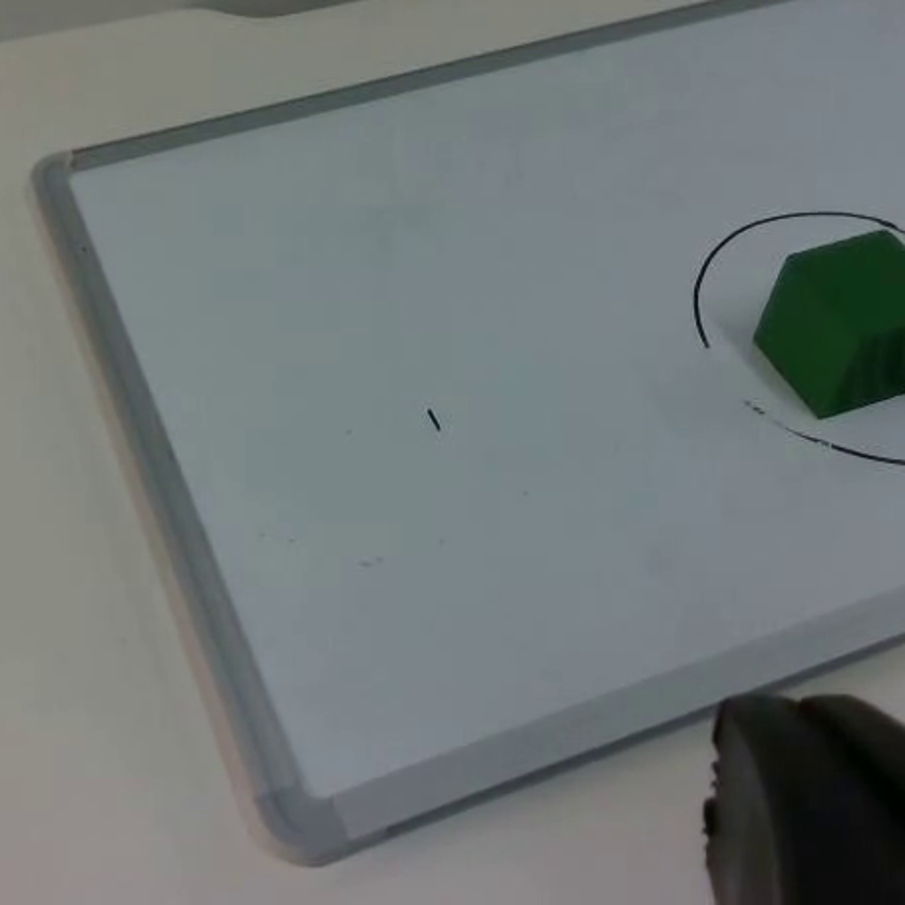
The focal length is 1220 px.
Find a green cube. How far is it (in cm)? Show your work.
Pixel: (850, 323)
Endpoints: (829, 248), (876, 399)
Apparent size = √((876 − 829)² + (399 − 248)²) = 158 px
Physical size ≈ 6.5 cm
Depth = focal length × physical size / apparent size = 1220 × 6.5 / 158 = 50.2 cm
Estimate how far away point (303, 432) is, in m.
0.50
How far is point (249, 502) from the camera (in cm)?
48.1
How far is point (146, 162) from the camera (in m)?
0.63
